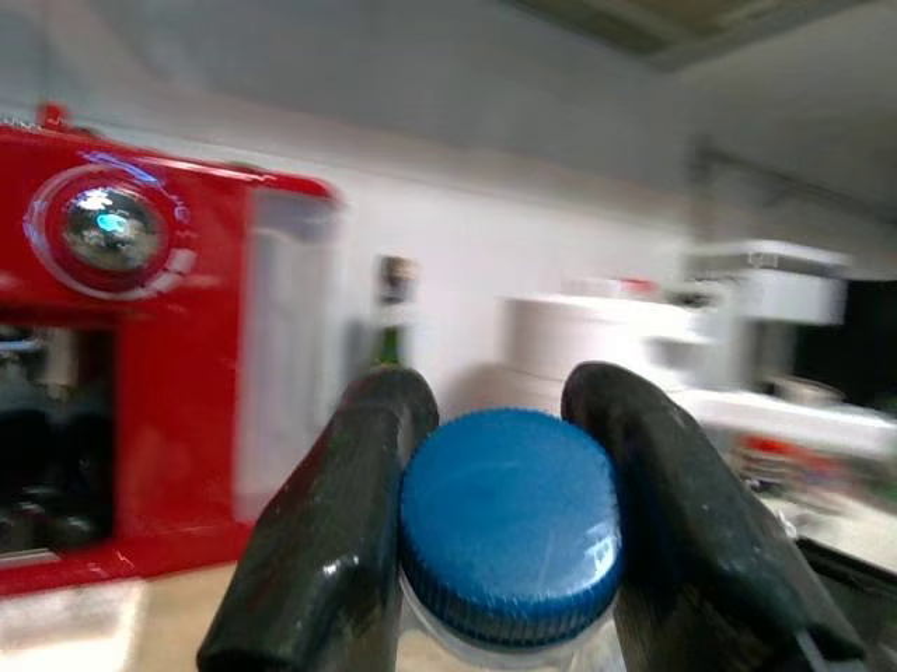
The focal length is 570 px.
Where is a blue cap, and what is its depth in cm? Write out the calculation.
Position in the image: (508, 527)
Edges: (402, 550), (620, 524)
Span in pixels = sqrt((620 - 402)^2 + (550 - 524)^2) = 220 px
Real span ≈ 2.6 cm
Distance = focal length * real span / span in pixels = 570 * 2.6 / 220 = 6.7 cm
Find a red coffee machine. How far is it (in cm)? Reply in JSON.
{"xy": [125, 352], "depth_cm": 34.0}
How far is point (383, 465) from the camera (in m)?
0.069
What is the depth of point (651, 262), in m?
0.890
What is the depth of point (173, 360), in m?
0.349
